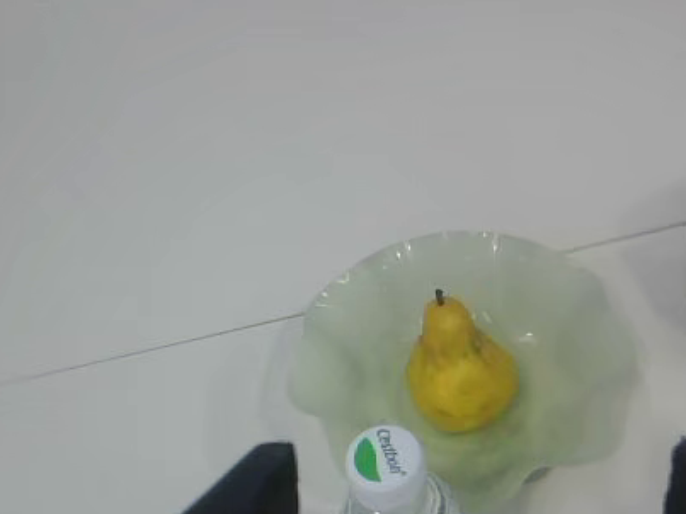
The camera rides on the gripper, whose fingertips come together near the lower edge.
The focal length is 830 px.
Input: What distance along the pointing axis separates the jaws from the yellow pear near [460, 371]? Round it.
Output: Close to 36 centimetres.
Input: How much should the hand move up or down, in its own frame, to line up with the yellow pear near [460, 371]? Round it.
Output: Go 16 centimetres down.
